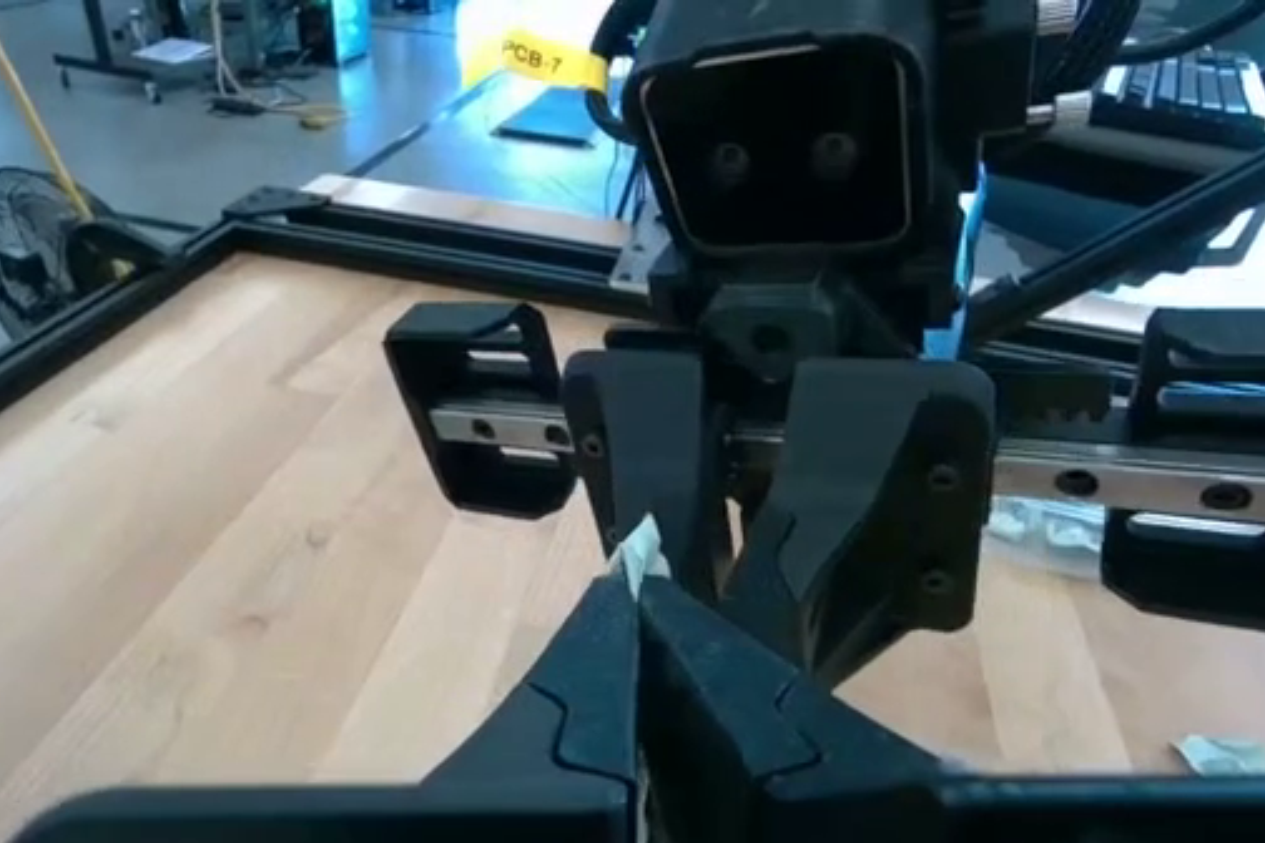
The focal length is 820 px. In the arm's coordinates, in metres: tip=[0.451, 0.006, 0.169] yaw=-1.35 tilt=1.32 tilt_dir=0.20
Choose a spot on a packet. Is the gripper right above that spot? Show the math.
Packet: pixel (633, 558)
Where the gripper would land: below the picture
Error right in the picture ≈ 0.002 m
Error up in the picture ≈ 0.010 m
Picture right, in the arm's axes = (cos(yaw), sin(yaw)) = (cos(-1.35), sin(-1.35)) = (0.219, -0.976)
Picture up, in the arm's axes = (-sin(yaw), cos(yaw)) = (0.976, 0.219)
Move = error right · picture right + error up · picture up = 0.002 · (0.219, -0.976) + 0.010 · (0.976, 0.219) = (0.010, 0.000) m
New position = tip + move = (0.451, 0.006) + (0.010, 0.000) = (0.461, 0.006) m
Distance to move = √(0.010² + 0.000²) = 0.010 m
Lined up (within 0.02 m)? 0.010 < 0.02, so yes
